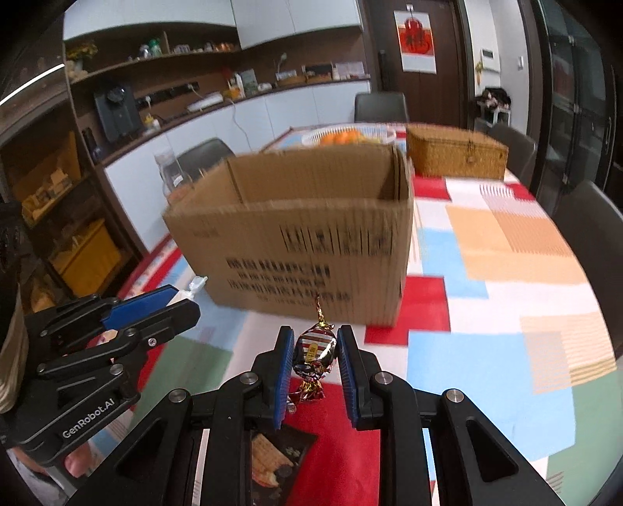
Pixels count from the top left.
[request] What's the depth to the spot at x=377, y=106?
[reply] Roughly 1.37 m
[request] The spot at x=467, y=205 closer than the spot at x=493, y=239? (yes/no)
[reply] No
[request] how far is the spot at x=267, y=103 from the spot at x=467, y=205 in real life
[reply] Roughly 2.01 m
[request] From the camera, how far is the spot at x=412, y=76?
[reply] Roughly 1.59 m
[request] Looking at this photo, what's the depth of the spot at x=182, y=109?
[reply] Roughly 1.32 m
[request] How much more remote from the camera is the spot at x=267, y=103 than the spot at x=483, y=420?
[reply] Roughly 1.68 m
